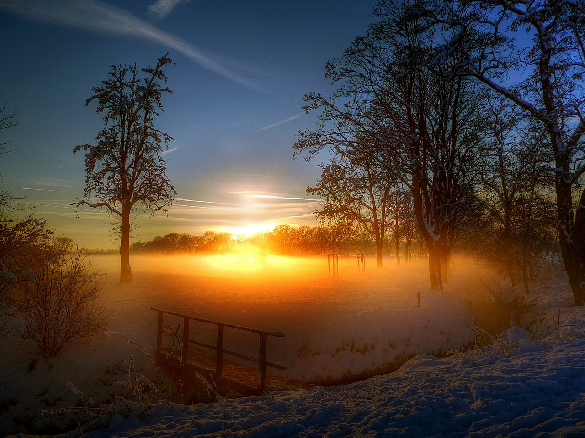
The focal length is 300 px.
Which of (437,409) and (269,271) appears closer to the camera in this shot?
(437,409)

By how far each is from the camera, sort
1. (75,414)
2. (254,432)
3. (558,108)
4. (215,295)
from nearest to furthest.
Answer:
(254,432)
(75,414)
(558,108)
(215,295)

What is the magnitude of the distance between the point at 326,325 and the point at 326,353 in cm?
128

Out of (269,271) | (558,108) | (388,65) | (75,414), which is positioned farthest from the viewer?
(269,271)

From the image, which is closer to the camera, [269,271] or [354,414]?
[354,414]

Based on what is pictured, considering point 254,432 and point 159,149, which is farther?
point 159,149

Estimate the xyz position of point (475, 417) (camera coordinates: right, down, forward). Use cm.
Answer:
(267, 291, 439)

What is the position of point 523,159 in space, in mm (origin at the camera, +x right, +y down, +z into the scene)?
(10316, -2643, 13406)

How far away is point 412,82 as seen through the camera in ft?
48.6

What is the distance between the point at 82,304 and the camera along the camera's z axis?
374 inches

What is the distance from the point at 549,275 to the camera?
18.5m

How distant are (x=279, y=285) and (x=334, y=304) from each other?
794cm

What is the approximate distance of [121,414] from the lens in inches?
199

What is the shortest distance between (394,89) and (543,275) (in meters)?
15.2

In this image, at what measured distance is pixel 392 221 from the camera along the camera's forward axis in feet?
101

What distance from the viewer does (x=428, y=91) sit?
16.2 metres

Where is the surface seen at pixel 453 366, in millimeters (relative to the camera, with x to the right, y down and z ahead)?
(3635, 3345, 6793)

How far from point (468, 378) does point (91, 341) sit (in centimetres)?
1069

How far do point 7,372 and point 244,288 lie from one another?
13.4 meters

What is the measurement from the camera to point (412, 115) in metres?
16.0

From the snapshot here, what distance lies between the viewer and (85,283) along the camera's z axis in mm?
9719

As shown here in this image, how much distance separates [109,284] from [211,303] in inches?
342

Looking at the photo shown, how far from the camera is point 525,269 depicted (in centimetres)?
1659
